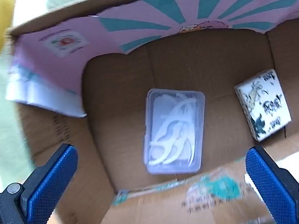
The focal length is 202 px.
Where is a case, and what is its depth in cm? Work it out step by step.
Position in the image: (174, 131)
Edge pixels: (171, 174), (176, 90)
Span in pixels = √((176 − 171)² + (174 − 90)²) = 84 px
Real span ≈ 8.7 cm
Distance from the camera = focal length × real span / span in pixels = 202 × 8.7 / 84 = 20.9 cm
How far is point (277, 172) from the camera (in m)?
0.07
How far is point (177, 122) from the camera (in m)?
0.20
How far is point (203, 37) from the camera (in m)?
0.20
